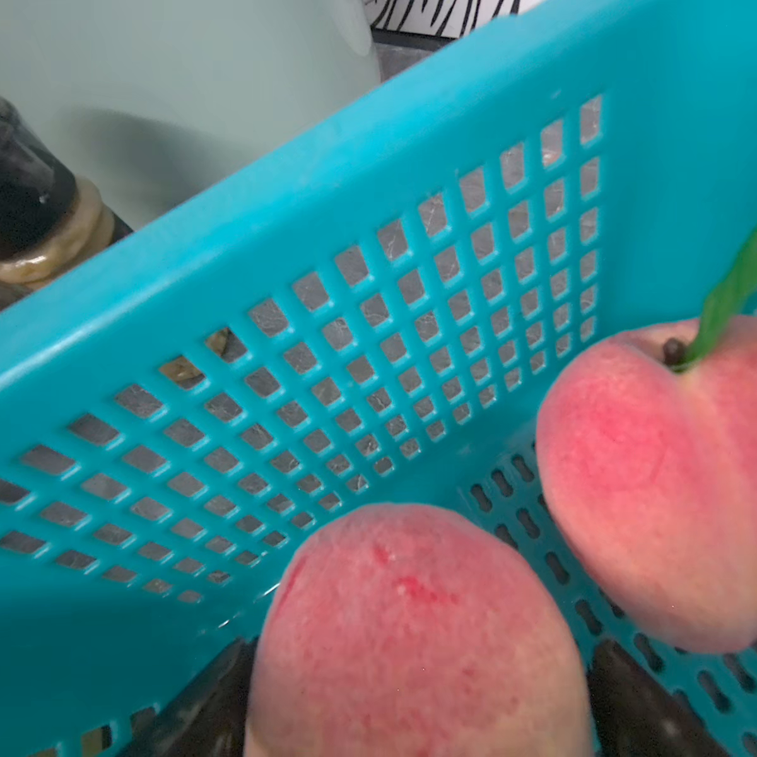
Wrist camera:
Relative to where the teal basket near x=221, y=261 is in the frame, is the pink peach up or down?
down
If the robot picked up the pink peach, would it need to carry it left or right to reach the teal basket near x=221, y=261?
left
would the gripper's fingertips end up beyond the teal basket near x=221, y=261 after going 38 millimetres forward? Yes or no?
Yes
